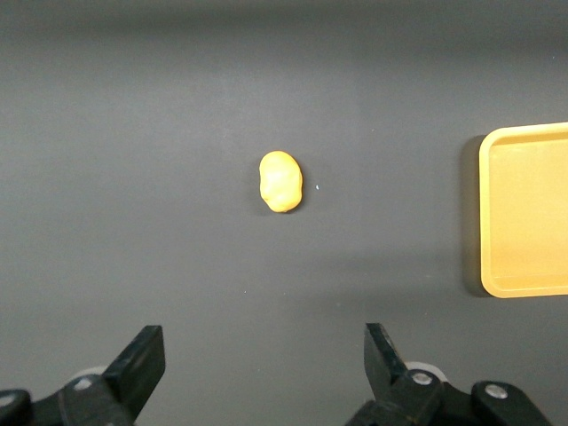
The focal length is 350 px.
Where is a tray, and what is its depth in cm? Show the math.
Position in the image: (524, 160)
Opposite edges: (523, 126), (523, 295)
Size in the image = 295 − 126 = 169 px
True size ≈ 26.1 cm
Depth = focal length × true size ÷ size in the image = 350 × 26.1 ÷ 169 = 54.1 cm
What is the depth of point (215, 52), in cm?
54.5
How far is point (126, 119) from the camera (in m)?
0.565
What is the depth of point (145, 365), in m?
0.132
